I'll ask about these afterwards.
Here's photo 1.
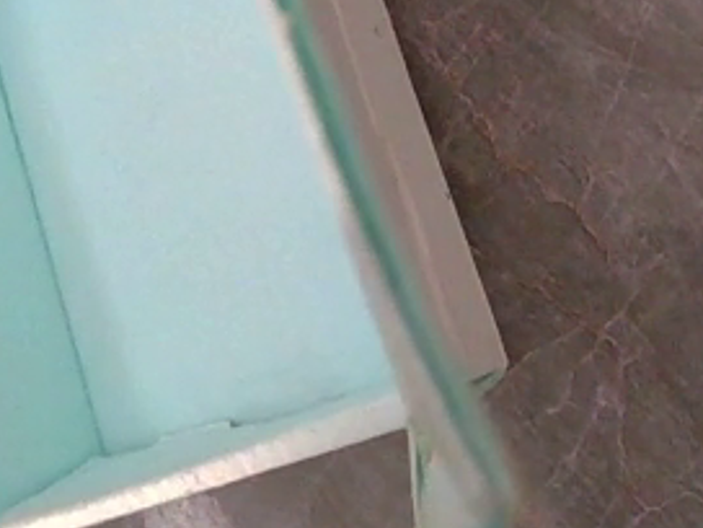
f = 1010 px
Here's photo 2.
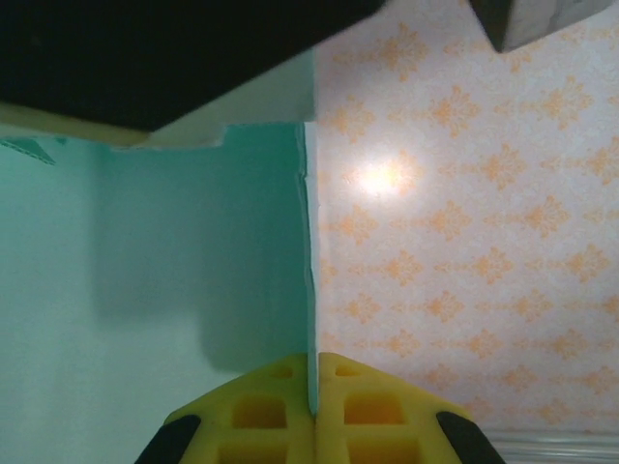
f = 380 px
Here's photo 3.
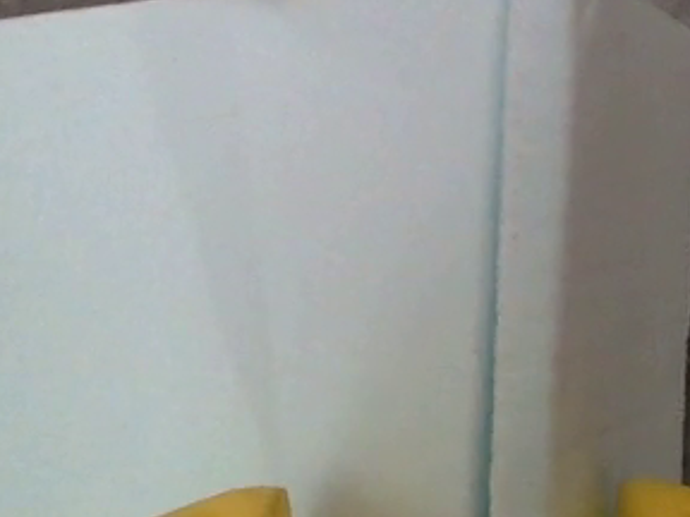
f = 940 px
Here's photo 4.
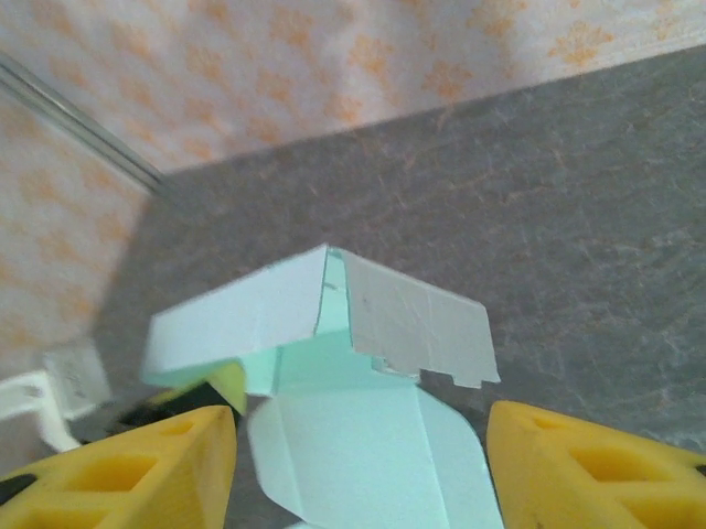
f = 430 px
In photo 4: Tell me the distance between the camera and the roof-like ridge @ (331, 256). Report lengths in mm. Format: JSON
{"estimate_mm": 164}
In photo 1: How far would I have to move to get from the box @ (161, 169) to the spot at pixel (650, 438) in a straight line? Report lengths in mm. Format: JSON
{"estimate_mm": 125}
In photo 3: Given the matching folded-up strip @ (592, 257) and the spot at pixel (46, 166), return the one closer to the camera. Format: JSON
{"estimate": "matching folded-up strip @ (592, 257)"}
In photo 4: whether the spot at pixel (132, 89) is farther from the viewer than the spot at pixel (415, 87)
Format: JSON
{"estimate": true}
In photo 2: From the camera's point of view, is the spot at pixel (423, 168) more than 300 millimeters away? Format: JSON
{"estimate": true}
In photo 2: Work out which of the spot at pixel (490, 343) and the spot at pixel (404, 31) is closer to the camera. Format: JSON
{"estimate": "spot at pixel (404, 31)"}
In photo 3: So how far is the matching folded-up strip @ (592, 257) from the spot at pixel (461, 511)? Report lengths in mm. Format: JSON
{"estimate_mm": 28}
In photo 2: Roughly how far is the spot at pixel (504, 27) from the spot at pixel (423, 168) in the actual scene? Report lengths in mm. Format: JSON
{"estimate_mm": 420}
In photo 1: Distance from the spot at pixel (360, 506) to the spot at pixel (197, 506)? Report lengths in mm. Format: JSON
{"estimate_mm": 39}
